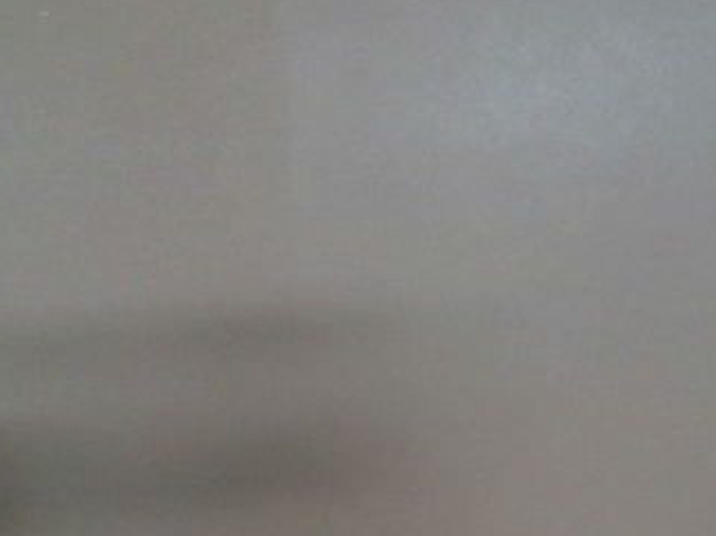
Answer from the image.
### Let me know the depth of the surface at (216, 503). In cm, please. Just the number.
59.7

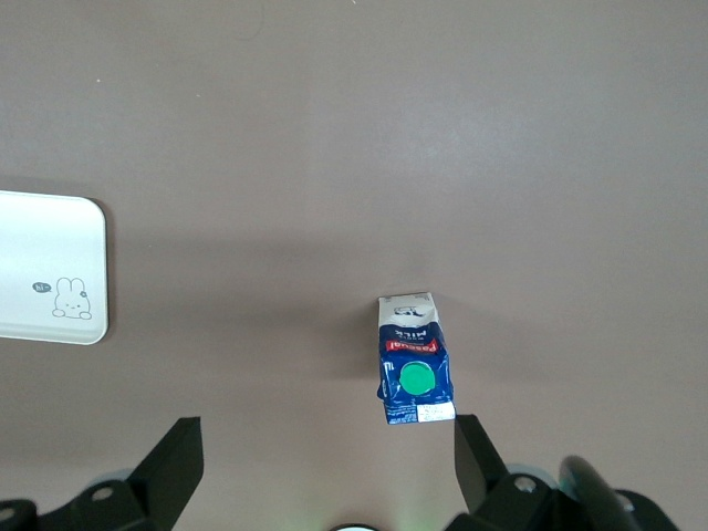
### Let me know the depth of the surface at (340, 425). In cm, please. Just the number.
65.9

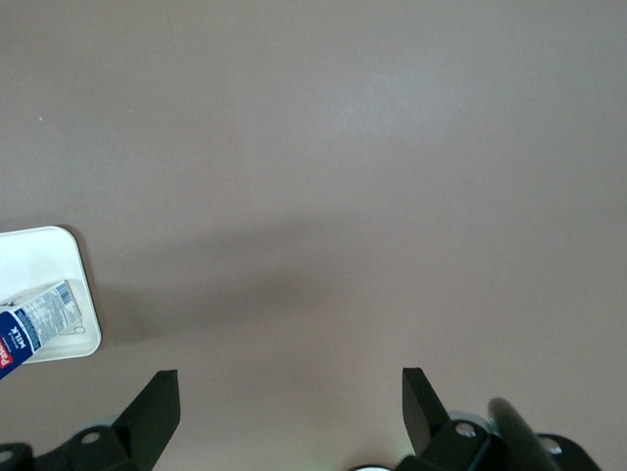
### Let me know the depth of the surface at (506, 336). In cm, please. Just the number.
60.3

